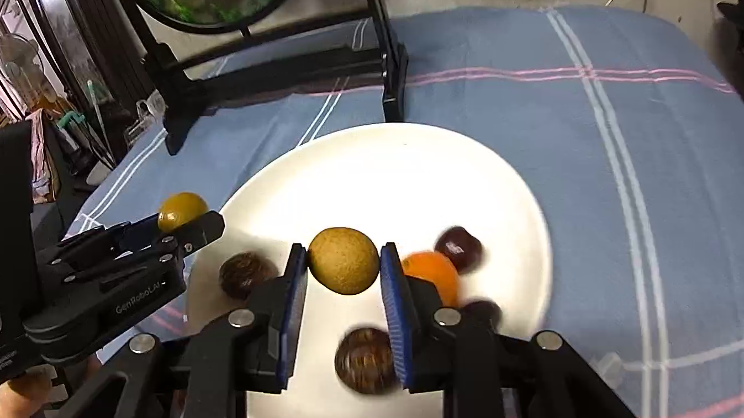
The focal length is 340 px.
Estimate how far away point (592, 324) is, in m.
0.14
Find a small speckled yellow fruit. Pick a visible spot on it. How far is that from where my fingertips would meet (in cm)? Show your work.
Where the fingertips would meet: pixel (349, 260), depth ≈ 12.9 cm
Small speckled yellow fruit: pixel (342, 256), depth ≈ 11.3 cm
Forward = object depth − fingertip depth = 11.3 − 12.9 = -1.6 cm
Right of the fingertips ≈ -0.2 cm
Down from the fingertips ≈ -0.6 cm
Straight-line distance = √(forward² + right² + down²) = √((-1.6)² + (-0.2)² + (-0.6)²) = 1.7 cm
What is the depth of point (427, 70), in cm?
39.2
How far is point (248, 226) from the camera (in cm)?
28.5
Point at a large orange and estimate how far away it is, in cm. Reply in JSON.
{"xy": [431, 266], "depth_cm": 17.3}
